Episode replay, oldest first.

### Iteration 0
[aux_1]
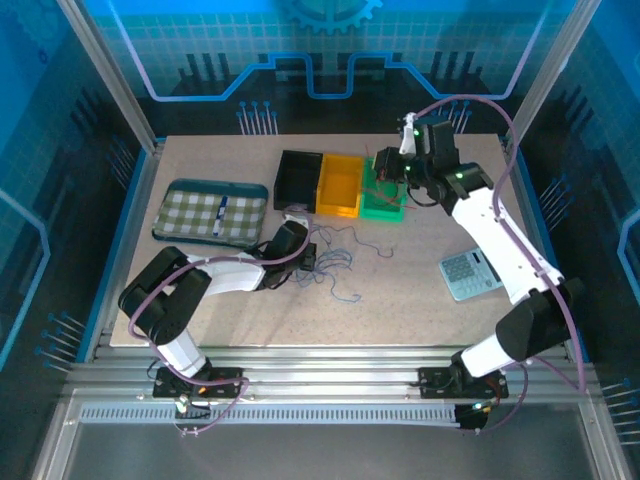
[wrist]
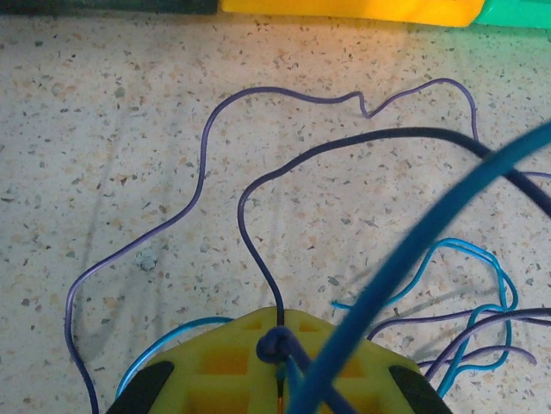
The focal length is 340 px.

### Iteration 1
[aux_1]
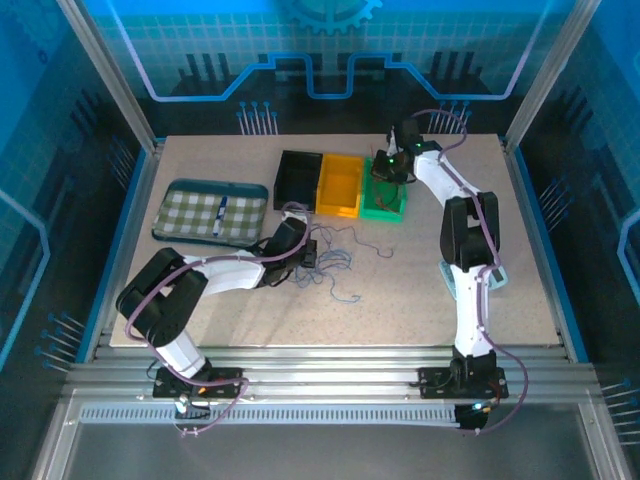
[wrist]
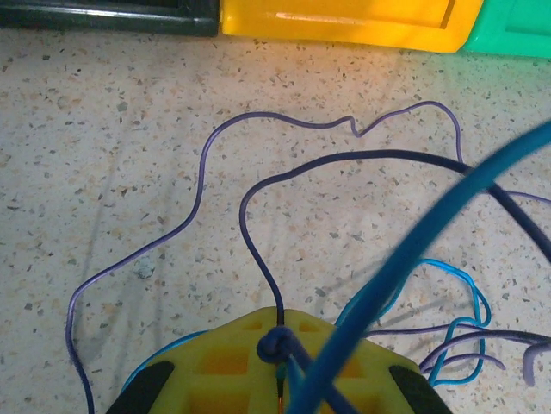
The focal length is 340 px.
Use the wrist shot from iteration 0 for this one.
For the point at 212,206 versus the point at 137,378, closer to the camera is the point at 137,378.
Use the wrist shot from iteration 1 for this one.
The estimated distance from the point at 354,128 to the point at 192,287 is 0.109 metres.
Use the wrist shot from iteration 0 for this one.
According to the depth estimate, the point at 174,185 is 0.133 metres from the camera.
